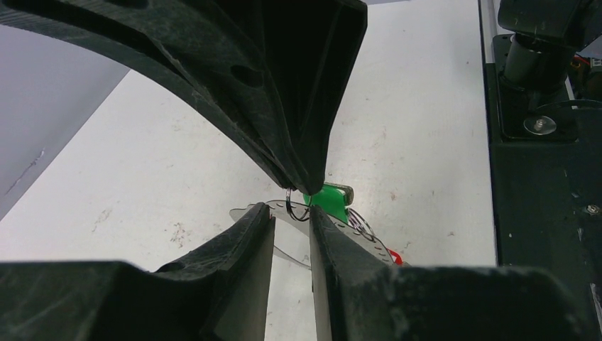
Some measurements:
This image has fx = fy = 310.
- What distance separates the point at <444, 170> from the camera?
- 13.7 in.
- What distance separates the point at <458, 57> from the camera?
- 17.8 in.
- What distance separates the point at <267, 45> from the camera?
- 3.3 in.
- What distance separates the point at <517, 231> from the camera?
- 11.4 in.
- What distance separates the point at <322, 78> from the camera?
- 4.7 in.
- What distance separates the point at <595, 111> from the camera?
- 13.4 in.
